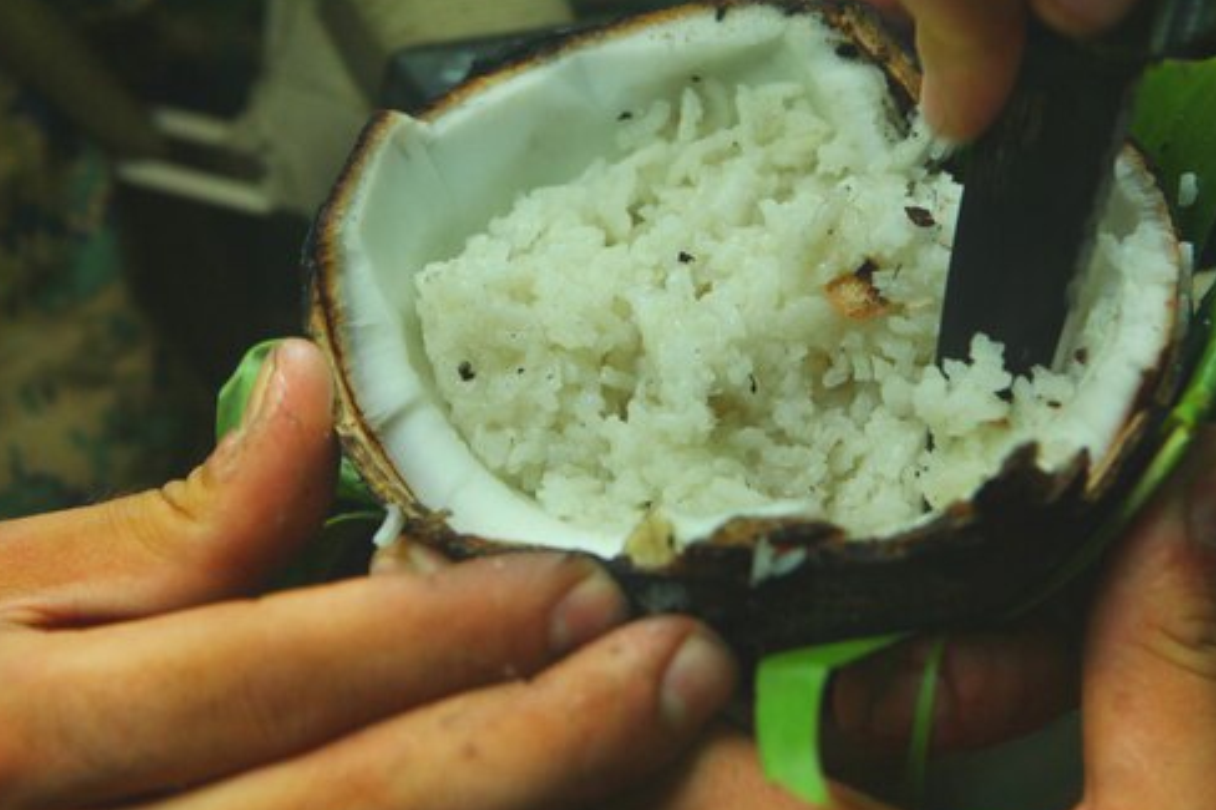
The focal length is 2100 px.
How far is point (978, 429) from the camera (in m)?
0.28
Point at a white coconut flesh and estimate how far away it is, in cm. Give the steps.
Position in the image: (706, 297)
Edges: (332, 275), (1177, 320)
Size in pixels = √((1177 - 332)² + (320 - 275)²) = 846 px
Physical size ≈ 11.9 cm
Distance = focal length · physical size / size in pixels = 2100 · 11.9 / 846 = 29.5 cm
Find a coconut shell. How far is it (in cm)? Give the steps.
Position in the image: (793, 552)
Edges: (315, 245), (1055, 574)
Size in pixels = √((1055 - 315)² + (574 - 245)²) = 810 px
Physical size ≈ 10.2 cm
Distance = focal length · physical size / size in pixels = 2100 · 10.2 / 810 = 26.4 cm
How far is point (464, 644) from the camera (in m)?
0.26
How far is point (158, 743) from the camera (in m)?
0.26
